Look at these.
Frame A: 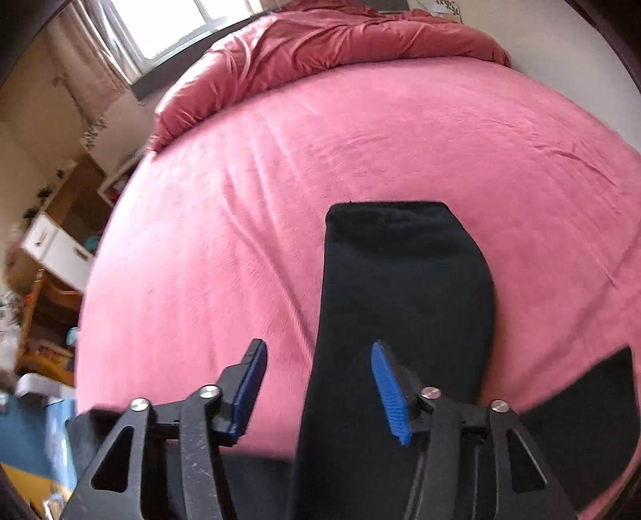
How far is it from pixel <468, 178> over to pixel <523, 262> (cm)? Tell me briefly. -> About 11.7 centimeters.
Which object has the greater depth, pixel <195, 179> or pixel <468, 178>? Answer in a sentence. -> Pixel <195, 179> is deeper.
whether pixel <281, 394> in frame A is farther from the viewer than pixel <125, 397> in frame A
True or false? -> false
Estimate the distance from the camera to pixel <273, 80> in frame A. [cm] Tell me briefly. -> Somewhere near 63.1 centimeters.
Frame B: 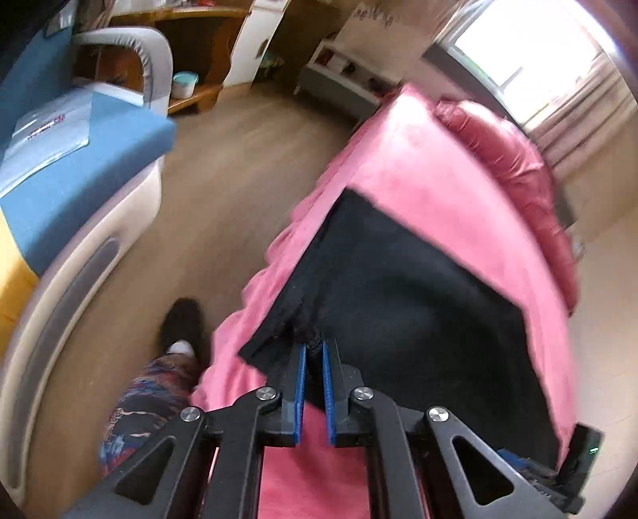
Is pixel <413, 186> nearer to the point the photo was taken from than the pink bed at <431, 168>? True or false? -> true
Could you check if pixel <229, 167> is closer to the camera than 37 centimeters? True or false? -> false
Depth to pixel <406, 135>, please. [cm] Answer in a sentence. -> It's roughly 47.4 centimeters from the lens.
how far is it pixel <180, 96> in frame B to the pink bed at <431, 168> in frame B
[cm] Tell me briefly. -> Roughly 89.9 centimeters in a straight line.
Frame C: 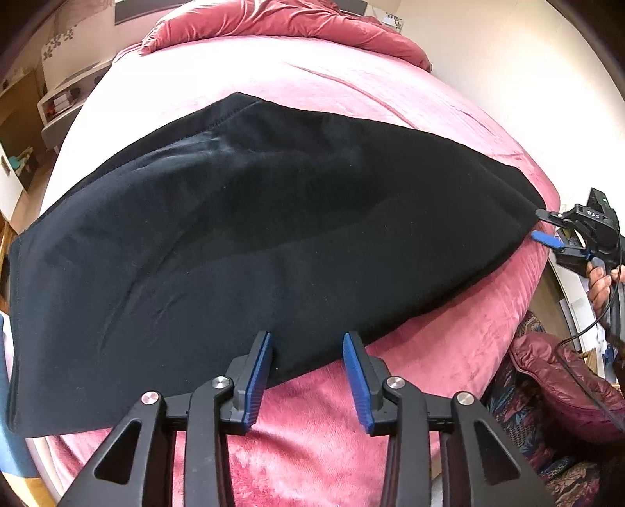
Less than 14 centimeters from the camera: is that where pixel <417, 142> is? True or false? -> false
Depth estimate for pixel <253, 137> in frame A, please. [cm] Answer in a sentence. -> The camera is 41.9 centimeters from pixel <253, 137> in frame A.
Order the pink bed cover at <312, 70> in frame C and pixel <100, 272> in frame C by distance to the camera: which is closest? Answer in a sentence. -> Pixel <100, 272> in frame C is nearer the lens.
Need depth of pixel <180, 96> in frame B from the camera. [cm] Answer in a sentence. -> I'd estimate 63.4 centimeters.
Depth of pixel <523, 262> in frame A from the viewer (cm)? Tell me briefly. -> Close to 16.2 centimeters.
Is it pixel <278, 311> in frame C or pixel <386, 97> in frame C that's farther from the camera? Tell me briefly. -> Looks like pixel <386, 97> in frame C.
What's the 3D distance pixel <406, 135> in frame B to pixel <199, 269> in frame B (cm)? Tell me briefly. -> About 62.1 centimeters, straight-line.
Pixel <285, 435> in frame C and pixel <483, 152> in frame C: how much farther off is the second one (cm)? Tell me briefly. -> 25.9 centimeters behind.
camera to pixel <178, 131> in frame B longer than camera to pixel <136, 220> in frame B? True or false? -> true
